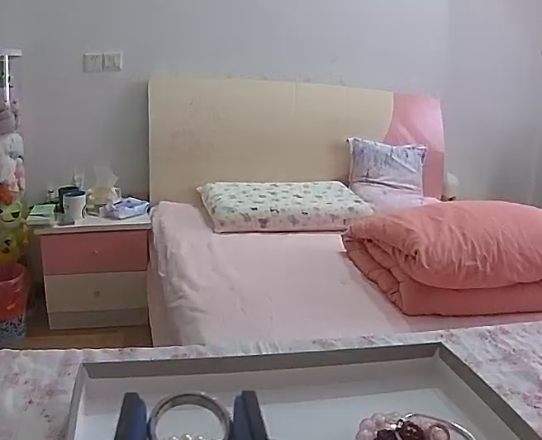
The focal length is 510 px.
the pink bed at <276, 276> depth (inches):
60
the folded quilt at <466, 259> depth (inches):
51
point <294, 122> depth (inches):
92
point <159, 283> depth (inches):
65
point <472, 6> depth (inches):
100
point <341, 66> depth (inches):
95
